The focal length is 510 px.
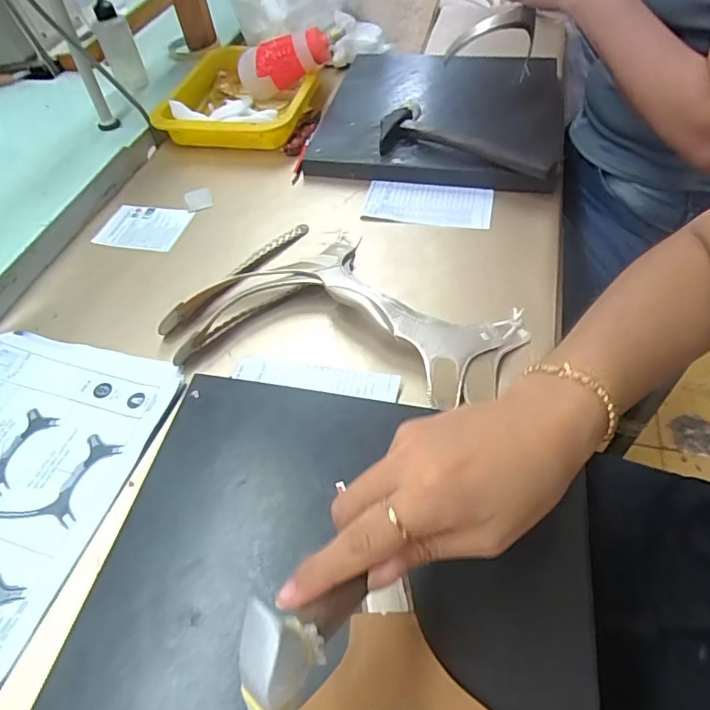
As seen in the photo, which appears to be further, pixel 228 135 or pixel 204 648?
pixel 228 135

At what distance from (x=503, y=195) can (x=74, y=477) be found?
0.510 metres

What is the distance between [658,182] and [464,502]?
0.584 m

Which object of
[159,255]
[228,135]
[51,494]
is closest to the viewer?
[51,494]

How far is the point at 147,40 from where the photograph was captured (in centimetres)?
91.1

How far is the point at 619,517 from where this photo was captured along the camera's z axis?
0.461 meters

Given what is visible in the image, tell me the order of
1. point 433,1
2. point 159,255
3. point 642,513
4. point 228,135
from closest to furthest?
point 642,513, point 159,255, point 228,135, point 433,1

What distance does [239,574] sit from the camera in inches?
12.71

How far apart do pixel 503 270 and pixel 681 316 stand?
0.741ft

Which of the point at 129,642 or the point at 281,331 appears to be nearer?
the point at 129,642

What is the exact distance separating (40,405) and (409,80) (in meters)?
0.617

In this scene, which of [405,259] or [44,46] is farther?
[44,46]

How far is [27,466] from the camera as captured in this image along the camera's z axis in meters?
0.402

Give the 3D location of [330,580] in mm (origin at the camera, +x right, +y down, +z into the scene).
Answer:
(-10, 94, 213)

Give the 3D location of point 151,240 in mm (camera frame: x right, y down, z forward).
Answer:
(-227, -129, 573)

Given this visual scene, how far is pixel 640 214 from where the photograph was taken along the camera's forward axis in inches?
25.73

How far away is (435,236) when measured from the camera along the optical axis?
0.552 m

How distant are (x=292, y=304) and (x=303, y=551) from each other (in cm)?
24.0

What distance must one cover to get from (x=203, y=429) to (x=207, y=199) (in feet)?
1.088

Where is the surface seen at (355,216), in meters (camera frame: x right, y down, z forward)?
(0.001, -0.154, 0.571)

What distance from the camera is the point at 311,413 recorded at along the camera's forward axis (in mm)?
394

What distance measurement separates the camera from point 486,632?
0.314 metres

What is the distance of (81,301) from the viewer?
1.725ft
